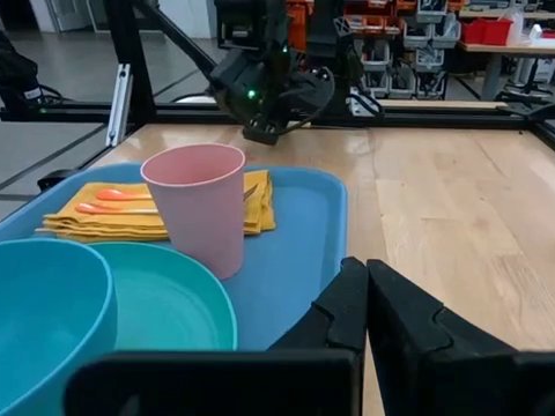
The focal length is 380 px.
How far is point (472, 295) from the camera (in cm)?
34.1
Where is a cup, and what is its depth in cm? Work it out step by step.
Location: (192, 173)
Opposite edges: (191, 255), (193, 144)
Size in pixels = sqrt((193 - 191)^2 + (255 - 144)^2) = 111 px
Physical size ≈ 10.3 cm
Distance from the camera = focal length * physical size / size in pixels = 380 * 10.3 / 111 = 35.3 cm
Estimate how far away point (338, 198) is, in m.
0.46
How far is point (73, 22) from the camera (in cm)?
494.2
